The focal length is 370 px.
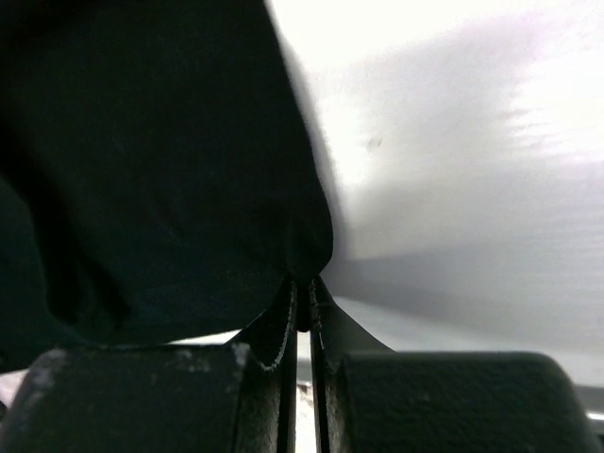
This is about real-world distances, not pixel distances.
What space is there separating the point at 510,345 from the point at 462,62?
9.7 cm

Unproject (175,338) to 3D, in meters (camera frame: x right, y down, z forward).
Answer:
(-0.069, 0.055, 0.190)

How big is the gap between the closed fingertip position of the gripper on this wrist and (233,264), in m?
0.03

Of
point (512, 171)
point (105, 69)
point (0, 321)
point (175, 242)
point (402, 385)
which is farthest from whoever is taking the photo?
point (0, 321)

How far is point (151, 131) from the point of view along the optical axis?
0.13 m

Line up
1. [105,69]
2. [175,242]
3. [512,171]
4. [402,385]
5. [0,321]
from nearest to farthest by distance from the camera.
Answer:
[402,385]
[512,171]
[105,69]
[175,242]
[0,321]

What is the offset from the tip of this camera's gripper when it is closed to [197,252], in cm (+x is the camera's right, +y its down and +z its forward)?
(-4.5, -1.0, 0.3)

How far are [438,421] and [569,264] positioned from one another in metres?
0.10

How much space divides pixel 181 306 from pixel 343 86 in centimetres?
12.3

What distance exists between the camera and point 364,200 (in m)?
0.12

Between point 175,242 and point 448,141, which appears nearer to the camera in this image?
point 448,141

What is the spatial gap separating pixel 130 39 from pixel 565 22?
0.12 m

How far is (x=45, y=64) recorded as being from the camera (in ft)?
0.44

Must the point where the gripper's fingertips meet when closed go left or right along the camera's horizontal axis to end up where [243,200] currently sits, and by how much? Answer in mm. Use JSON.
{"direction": "left", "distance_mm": 22}

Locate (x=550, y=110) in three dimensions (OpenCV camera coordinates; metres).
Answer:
(0.060, -0.030, 0.092)

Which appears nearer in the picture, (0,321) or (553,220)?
(553,220)

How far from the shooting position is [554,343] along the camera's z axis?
12.4cm

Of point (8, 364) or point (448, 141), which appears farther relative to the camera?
point (8, 364)

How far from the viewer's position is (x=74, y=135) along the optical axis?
14.6 cm

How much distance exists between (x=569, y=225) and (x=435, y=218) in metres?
0.04

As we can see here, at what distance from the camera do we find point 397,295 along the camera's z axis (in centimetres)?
13.7

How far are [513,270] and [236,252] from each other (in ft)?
0.32

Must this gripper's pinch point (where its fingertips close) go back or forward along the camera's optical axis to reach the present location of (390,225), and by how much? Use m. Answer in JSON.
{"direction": "back", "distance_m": 0.026}

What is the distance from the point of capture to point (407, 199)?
0.12 m

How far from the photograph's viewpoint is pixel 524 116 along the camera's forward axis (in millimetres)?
95

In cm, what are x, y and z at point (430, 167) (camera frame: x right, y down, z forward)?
(3.6, -1.9, 11.0)

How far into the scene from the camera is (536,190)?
102 millimetres
